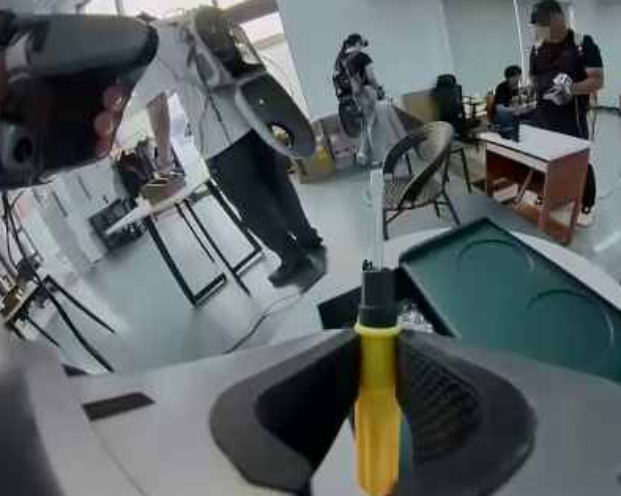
Q1. Can you tell how far the yellow-handled screwdriver @ (377, 403) is from the camera? [feet] Digits only.
A1. 0.3

Q2. Of the spot at pixel (240, 16) and the spot at pixel (353, 96), which has the smaller depth?
A2. spot at pixel (353, 96)

Q3. what is distance of the spot at pixel (308, 282) to the camera
[feet] Digits only.
A3. 5.2

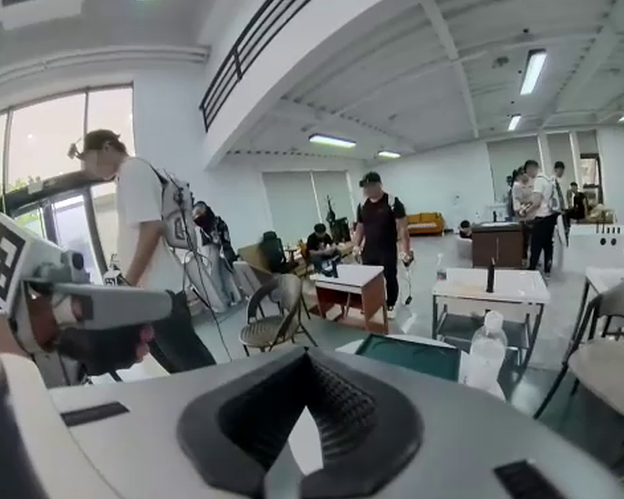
Q4. Can you tell how far the green cabinet @ (408, 354) is from the camera? [feet] Digits only.
A4. 1.4

Q5. Of the spot at pixel (386, 73) and the spot at pixel (199, 130), which has the smaller depth?
A5. spot at pixel (386, 73)

Q6. what is distance of the spot at pixel (281, 326) to the camera
[feet] Digits only.
A6. 3.8

